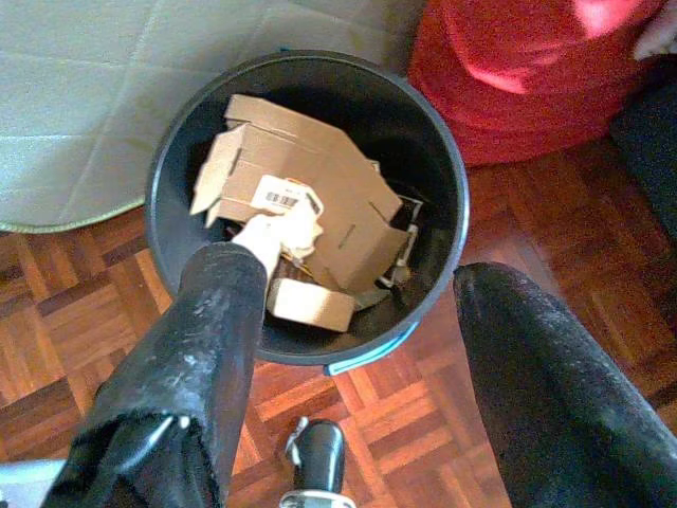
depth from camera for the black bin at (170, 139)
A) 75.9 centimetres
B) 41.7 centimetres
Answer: B) 41.7 centimetres
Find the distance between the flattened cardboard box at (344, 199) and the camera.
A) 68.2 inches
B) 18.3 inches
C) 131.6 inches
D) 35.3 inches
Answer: B) 18.3 inches
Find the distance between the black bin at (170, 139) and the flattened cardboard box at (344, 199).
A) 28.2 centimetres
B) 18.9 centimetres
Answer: B) 18.9 centimetres
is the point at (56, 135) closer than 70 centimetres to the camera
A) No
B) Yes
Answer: B) Yes
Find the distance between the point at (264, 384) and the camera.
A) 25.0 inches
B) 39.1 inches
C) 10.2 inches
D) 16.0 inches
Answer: A) 25.0 inches
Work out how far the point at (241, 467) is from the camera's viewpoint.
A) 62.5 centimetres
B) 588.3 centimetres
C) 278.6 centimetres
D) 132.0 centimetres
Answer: A) 62.5 centimetres
